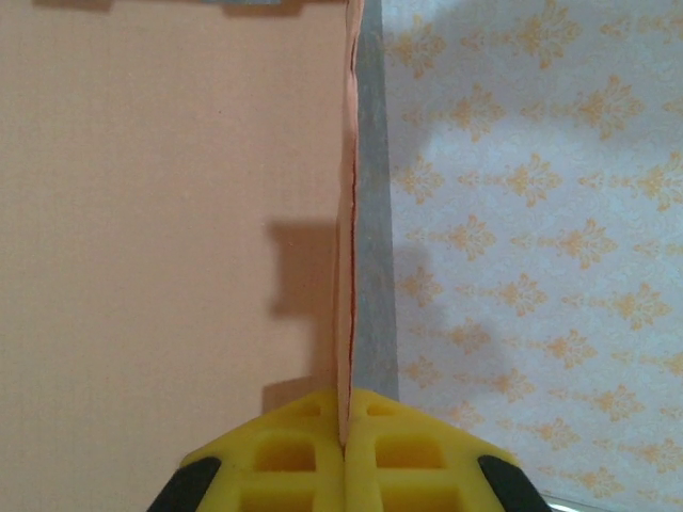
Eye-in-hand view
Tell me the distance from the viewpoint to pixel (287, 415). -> The depth is 77 millimetres.
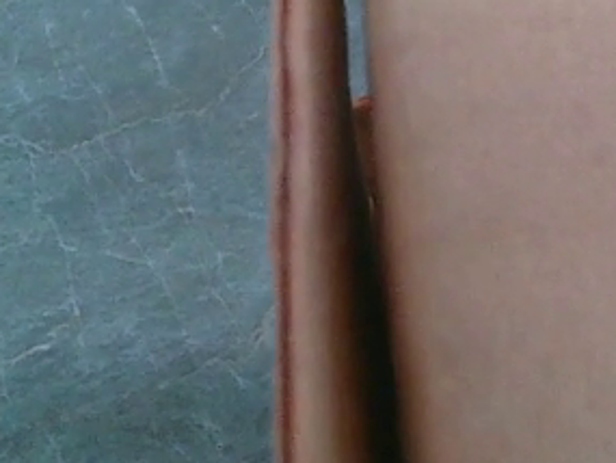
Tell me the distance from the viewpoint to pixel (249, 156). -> The depth is 212 millimetres.
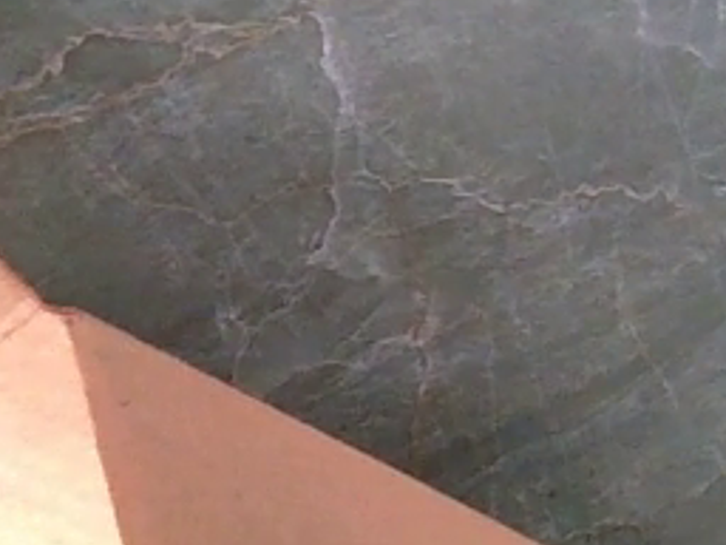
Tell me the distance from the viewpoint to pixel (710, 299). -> The depth is 211 millimetres.
